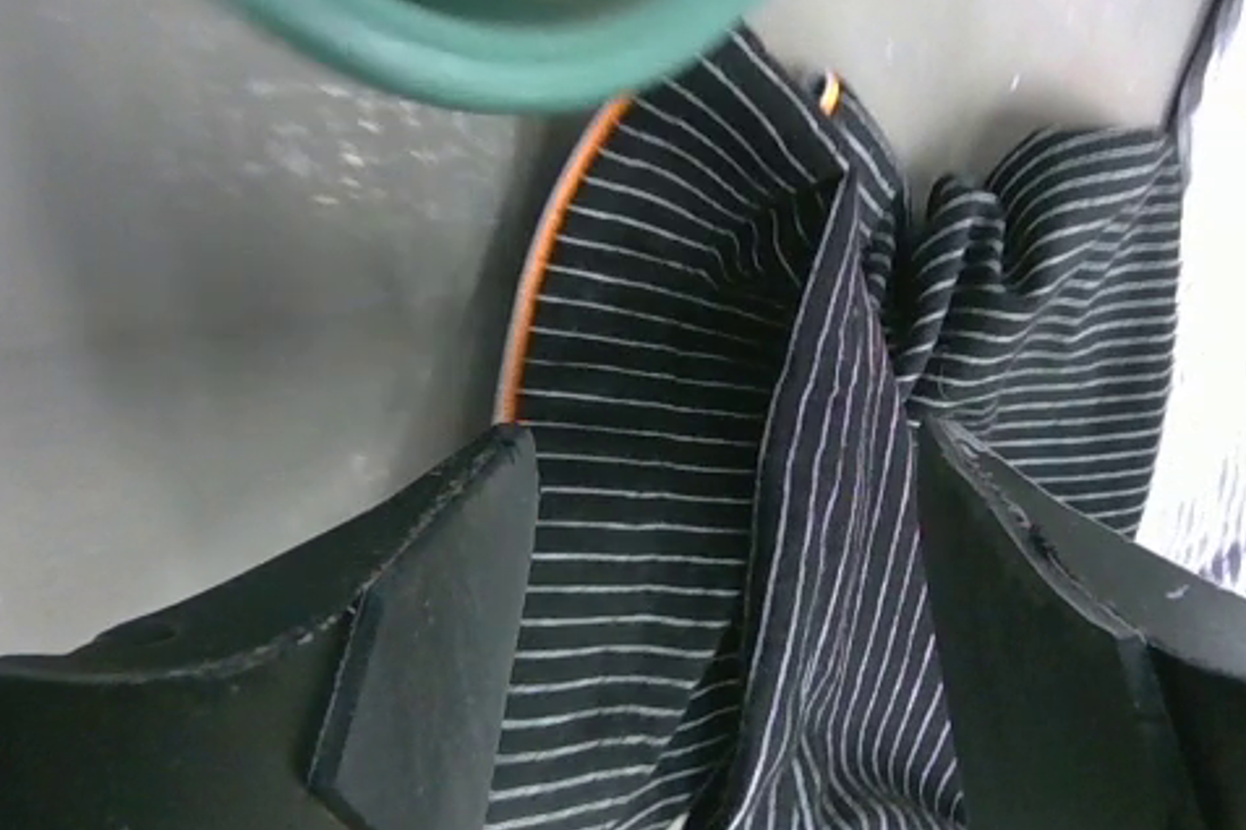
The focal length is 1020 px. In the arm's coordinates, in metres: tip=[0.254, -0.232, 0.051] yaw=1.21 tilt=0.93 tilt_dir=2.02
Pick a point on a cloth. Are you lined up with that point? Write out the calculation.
Cloth: pixel (740, 338)
Going straight down, the gripper lands at: (620, 405)
Offset right in the picture ≈ 0.025 m
Offset up in the picture ≈ 0.006 m
Picture right, in the arm's axes = (cos(yaw), sin(yaw)) = (cos(1.21), sin(1.21)) = (0.353, 0.936)
Picture up, in the arm's axes = (-sin(yaw), cos(yaw)) = (-0.936, 0.353)
Move = offset right × picture right + offset up × picture up = 0.025 × (0.353, 0.936) + 0.006 × (-0.936, 0.353) = (0.003, 0.026) m
New position = tip + move = (0.254, -0.232) + (0.003, 0.026) = (0.257, -0.206) m
Distance to move = √(0.003² + 0.026²) = 0.026 m
Lined up (within 0.02 m)? 0.026 ≥ 0.02, so no
